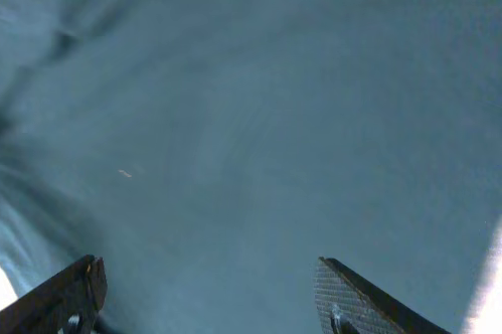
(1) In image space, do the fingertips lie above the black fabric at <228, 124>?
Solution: No.
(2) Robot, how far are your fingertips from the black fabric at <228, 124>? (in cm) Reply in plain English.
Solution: Around 18.3 centimetres to the black fabric at <228, 124>.
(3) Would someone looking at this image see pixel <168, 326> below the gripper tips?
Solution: Yes.
